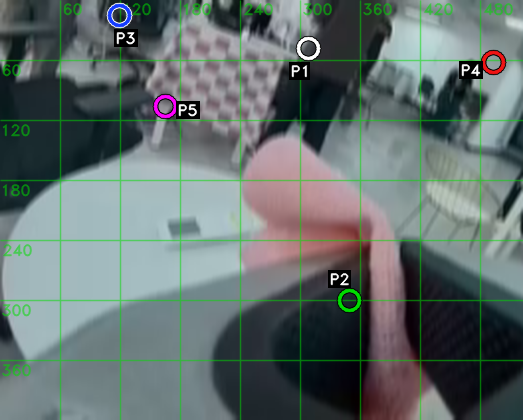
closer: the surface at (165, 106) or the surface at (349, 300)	the surface at (349, 300)
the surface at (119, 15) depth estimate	2.45 metres
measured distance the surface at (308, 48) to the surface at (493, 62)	3.99 metres
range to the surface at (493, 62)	3.30 metres
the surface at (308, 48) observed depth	1.54 metres
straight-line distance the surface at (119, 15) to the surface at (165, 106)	1.48 metres
